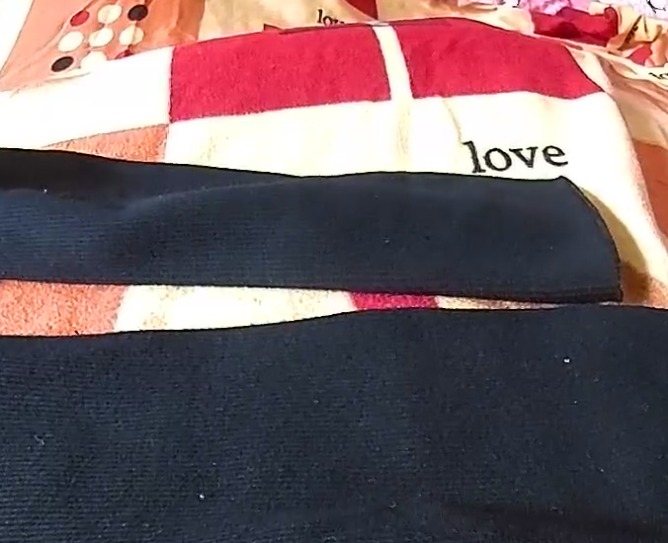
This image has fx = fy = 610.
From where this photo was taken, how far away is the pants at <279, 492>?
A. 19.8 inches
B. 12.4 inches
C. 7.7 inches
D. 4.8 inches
D. 4.8 inches
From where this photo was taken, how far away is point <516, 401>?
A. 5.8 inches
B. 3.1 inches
A. 5.8 inches
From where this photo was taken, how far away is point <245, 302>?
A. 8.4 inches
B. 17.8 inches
A. 8.4 inches
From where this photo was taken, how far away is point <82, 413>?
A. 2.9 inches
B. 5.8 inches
B. 5.8 inches
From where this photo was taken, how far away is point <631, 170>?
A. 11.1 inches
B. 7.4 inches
A. 11.1 inches
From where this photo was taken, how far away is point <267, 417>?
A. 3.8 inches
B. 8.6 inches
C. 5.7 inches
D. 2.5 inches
C. 5.7 inches
